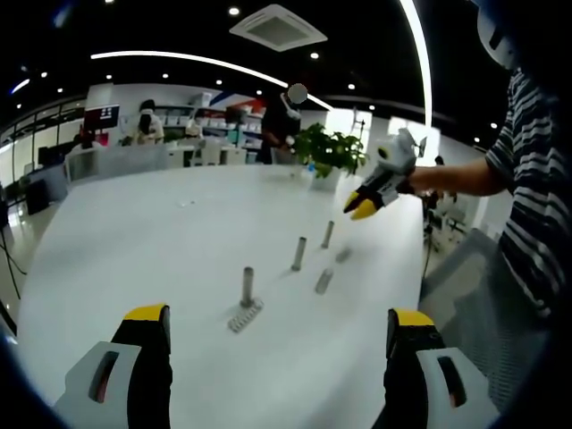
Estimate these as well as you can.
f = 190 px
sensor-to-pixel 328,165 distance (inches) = 33.5
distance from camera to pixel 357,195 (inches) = 13.4
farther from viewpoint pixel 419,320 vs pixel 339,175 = pixel 339,175
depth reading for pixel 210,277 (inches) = 10.2
